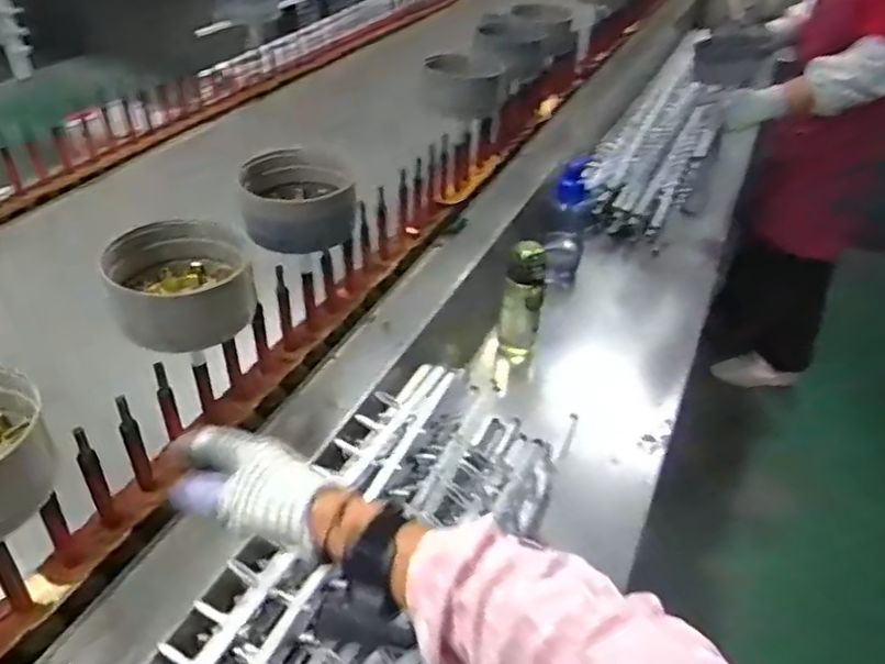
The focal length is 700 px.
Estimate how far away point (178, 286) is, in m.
0.655
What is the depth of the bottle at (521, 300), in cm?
119.3
